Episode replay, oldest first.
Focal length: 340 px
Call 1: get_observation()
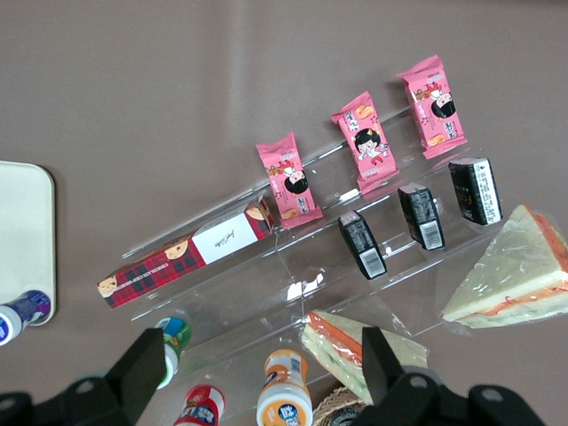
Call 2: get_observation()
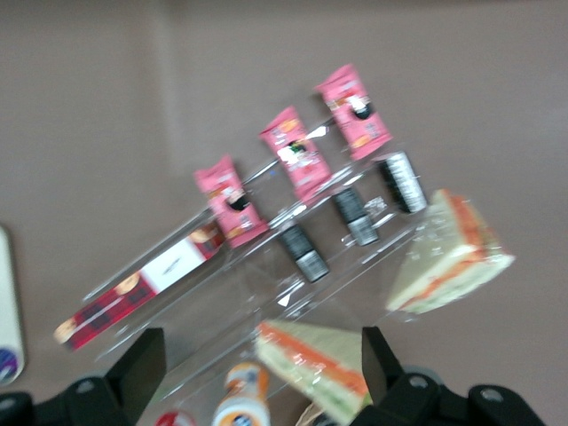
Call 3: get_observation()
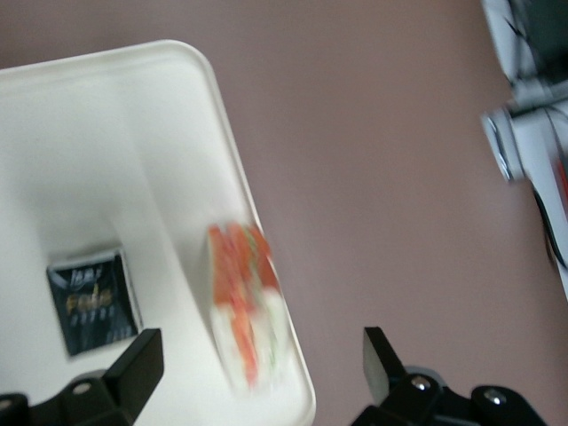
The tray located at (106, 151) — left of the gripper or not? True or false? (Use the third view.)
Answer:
true
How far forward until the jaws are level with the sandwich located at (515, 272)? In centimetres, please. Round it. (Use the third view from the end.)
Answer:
Moving straight along its axis, the tool tip reaches the level of the sandwich located at (515, 272) after 16 cm.
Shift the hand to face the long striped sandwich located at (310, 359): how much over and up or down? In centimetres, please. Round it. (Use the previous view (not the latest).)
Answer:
The horizontal and vertical correction to target the long striped sandwich located at (310, 359) is 3 cm right and 13 cm down.
